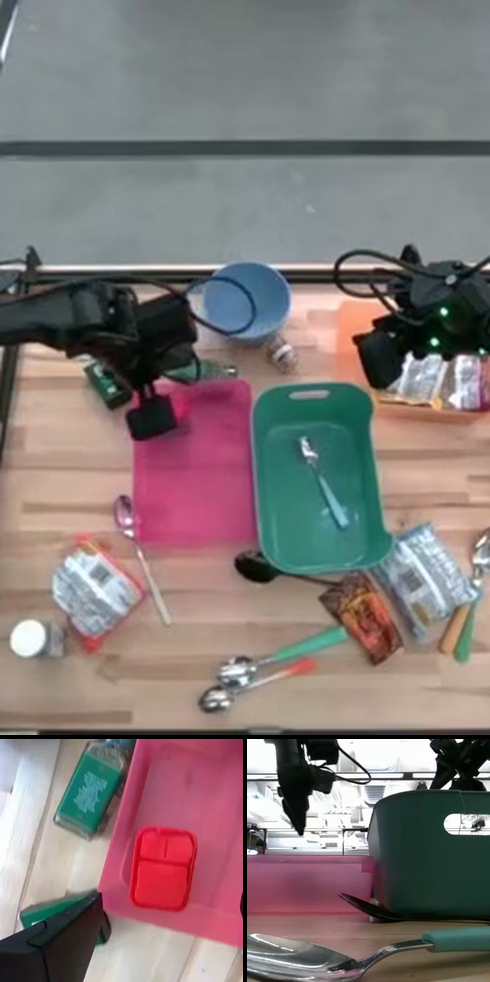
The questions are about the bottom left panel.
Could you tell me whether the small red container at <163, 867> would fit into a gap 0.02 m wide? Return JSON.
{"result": false}
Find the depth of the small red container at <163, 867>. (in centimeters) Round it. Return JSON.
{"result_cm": 17}
